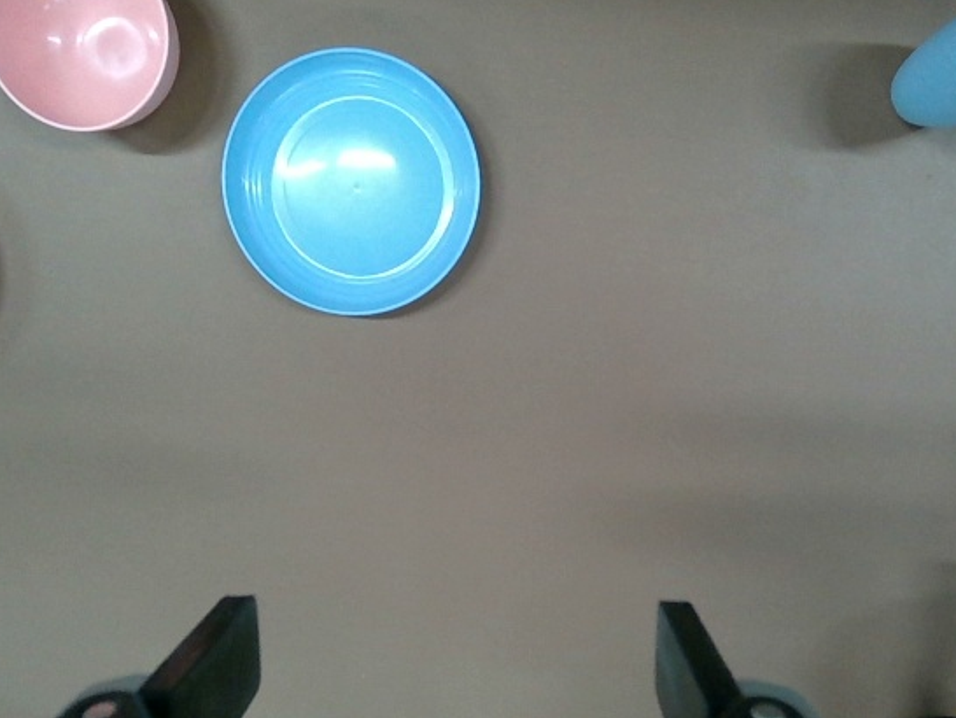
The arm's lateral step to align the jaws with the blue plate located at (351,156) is 108 mm to the left.
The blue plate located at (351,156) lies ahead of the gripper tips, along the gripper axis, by 387 mm.
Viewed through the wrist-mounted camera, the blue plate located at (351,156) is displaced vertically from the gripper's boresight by 183 mm up.
